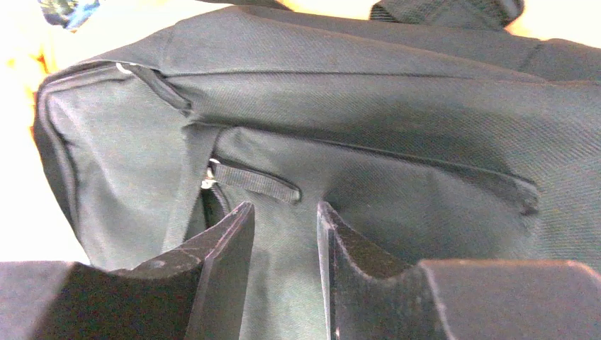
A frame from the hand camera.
Please estimate how far the bag at 420,124 lies ahead of the gripper tips along its pointing axis. (in mm) Digits only.
8

What side-to-side motion aligns the claw with the bag at 420,124 (mm)?
54 right

